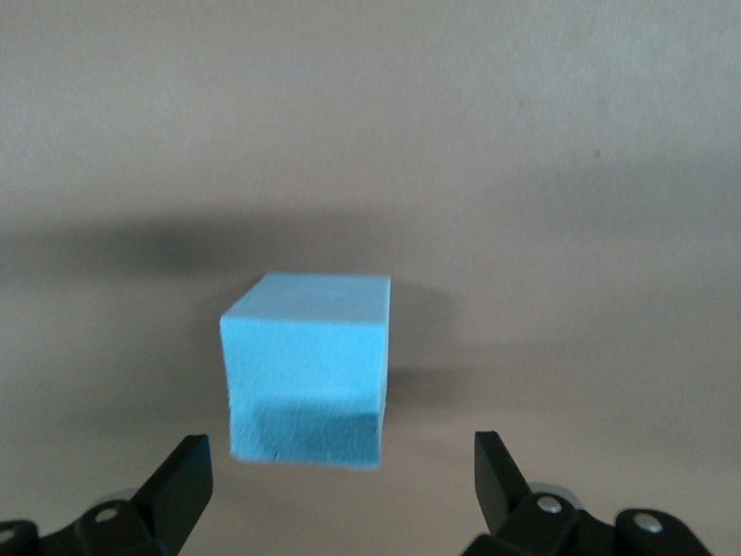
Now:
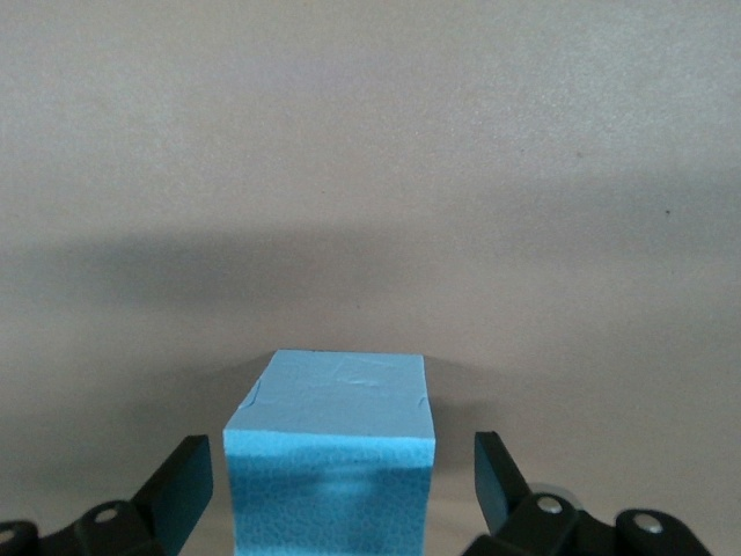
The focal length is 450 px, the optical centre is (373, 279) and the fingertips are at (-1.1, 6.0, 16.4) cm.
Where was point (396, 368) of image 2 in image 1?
[368, 284]
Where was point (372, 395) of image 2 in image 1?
[341, 301]
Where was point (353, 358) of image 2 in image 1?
[331, 278]
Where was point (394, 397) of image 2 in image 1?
[359, 303]
